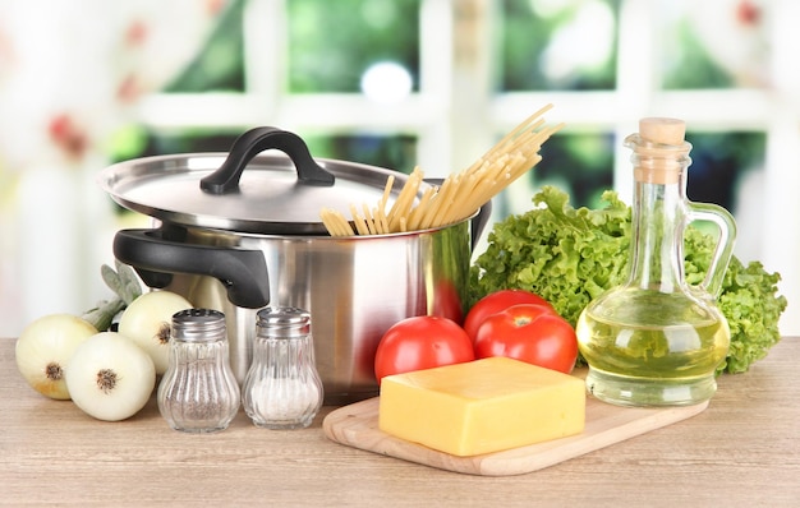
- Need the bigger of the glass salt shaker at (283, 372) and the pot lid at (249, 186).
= pot lid
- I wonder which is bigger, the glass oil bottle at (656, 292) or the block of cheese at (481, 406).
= glass oil bottle
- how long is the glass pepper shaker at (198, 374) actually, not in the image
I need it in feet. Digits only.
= 0.3
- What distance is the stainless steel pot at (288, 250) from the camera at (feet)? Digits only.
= 4.3
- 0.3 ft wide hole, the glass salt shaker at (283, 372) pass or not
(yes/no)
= yes
